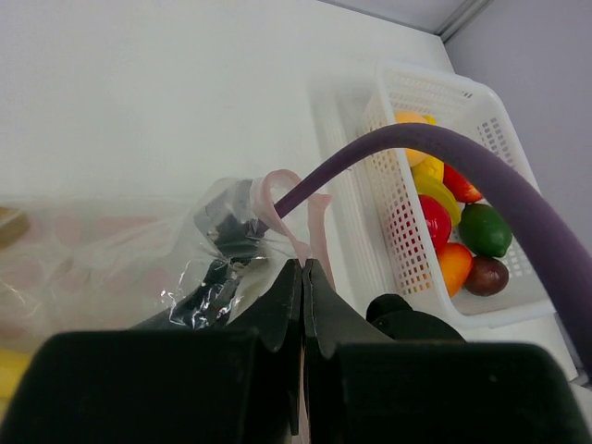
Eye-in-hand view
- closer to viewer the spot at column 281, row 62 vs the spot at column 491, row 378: the spot at column 491, row 378
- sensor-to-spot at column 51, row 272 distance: 12.1 inches
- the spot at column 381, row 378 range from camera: 1.2 inches
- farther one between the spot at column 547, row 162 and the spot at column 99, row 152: the spot at column 547, row 162
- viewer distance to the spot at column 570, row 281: 2.2 inches
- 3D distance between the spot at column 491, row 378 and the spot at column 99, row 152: 16.0 inches
